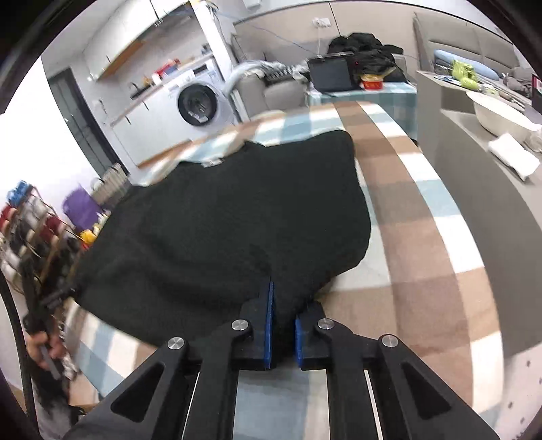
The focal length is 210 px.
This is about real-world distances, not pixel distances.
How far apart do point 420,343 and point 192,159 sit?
1.888 feet

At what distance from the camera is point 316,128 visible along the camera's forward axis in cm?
39.4

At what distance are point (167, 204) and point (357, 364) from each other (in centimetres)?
32.6

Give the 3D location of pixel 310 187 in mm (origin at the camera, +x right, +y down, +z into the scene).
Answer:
(37, -53, 235)

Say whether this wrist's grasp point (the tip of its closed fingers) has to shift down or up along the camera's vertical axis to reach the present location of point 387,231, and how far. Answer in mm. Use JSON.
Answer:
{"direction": "up", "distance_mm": 37}

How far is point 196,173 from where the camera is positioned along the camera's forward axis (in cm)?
34.2

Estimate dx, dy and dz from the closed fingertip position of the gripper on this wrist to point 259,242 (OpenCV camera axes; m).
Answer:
(-0.019, -0.027, 0.062)

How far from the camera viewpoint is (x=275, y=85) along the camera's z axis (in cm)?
149.9

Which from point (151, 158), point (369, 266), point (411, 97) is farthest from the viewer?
point (151, 158)

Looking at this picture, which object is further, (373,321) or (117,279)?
(117,279)

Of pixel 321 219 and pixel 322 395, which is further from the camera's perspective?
pixel 321 219

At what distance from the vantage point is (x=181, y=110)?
72.30 inches

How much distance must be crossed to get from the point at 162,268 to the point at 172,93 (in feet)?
8.040

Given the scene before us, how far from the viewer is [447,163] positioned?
1.653 feet

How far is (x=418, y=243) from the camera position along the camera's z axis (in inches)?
6.50

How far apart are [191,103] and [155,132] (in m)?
0.757

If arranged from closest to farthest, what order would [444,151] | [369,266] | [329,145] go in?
[369,266], [329,145], [444,151]

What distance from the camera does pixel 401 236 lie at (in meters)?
0.177

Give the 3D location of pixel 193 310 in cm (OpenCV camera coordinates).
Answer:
(-7.4, 6.8, 16.1)

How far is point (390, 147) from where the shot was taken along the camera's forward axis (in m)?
0.276

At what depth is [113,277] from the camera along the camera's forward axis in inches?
8.44

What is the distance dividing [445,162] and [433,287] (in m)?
0.660

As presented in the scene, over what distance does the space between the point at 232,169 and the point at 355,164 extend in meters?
0.184

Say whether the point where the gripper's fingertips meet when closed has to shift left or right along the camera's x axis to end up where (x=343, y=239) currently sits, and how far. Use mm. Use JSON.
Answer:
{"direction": "right", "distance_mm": 55}

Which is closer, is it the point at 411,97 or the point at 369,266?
the point at 369,266

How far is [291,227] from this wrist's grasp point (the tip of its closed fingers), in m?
0.081

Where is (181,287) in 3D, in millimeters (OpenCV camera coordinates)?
(-92, 52, 176)
